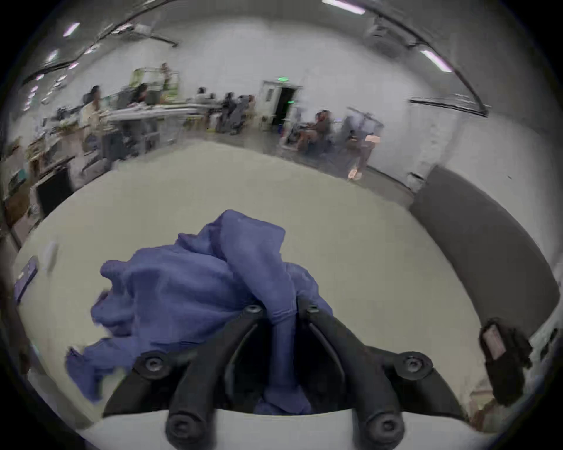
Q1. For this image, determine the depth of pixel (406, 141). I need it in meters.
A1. 5.41 m

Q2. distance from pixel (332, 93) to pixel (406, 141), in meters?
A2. 3.85 m

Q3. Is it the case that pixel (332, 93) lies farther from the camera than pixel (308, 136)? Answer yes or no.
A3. yes

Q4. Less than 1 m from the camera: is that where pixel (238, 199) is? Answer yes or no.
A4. yes

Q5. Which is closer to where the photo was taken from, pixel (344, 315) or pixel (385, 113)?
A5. pixel (344, 315)

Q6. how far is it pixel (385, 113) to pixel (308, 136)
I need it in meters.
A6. 4.53 m

